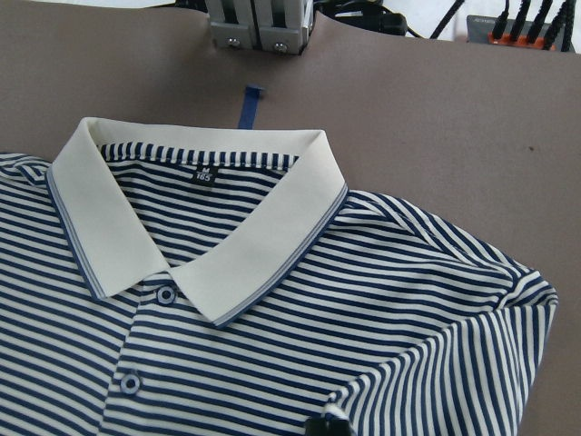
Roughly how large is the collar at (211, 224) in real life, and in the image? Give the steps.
Real size ≈ 16.1 cm
Edges: (61, 216), (322, 231)
Size in pixels = √((322 − 61)² + (231 − 216)²) = 261 px
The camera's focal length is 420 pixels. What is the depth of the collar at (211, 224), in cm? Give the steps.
Depth = focal length × real size ÷ size in pixels = 420 × 16.1 ÷ 261 = 25.9 cm
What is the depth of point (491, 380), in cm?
21.5
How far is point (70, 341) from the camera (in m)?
0.240
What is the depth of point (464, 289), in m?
0.237
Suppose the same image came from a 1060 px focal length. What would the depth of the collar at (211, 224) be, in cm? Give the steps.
Depth = focal length × real size ÷ size in pixels = 1060 × 16.1 ÷ 261 = 65.4 cm
